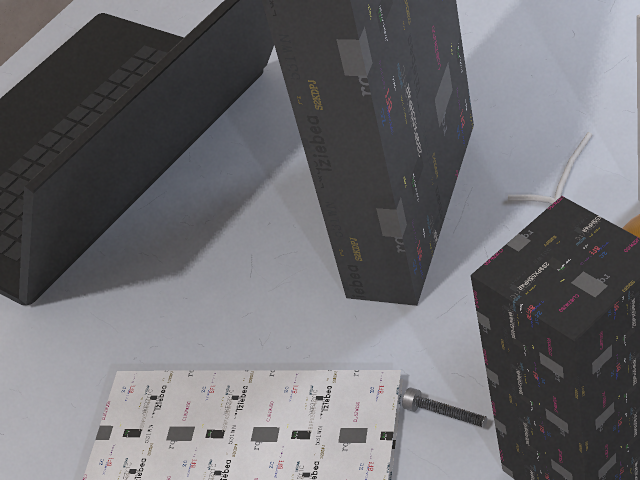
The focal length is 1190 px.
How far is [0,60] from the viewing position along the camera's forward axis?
78.22 inches

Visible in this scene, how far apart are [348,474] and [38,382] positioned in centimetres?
26.4

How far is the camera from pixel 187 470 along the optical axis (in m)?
0.794

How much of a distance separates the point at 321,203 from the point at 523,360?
22.4 centimetres

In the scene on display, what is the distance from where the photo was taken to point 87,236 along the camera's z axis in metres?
0.956

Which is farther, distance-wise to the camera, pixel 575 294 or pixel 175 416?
pixel 175 416

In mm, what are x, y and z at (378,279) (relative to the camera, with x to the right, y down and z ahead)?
(42, 29, 855)

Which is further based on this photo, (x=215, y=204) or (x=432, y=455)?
(x=215, y=204)

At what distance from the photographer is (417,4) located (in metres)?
0.800

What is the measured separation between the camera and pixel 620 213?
0.888 metres

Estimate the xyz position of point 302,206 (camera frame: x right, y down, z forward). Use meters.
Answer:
(-0.014, -0.027, 0.962)

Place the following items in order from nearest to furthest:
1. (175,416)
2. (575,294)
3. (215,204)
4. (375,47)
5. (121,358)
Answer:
(575,294), (375,47), (175,416), (121,358), (215,204)

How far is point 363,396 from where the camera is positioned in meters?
0.806

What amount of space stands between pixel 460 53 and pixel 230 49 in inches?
7.15

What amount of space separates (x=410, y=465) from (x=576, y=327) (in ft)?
0.744

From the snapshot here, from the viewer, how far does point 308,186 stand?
3.204 feet

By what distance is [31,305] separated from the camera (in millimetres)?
946

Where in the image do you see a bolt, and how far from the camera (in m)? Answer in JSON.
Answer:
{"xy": [437, 407], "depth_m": 0.789}
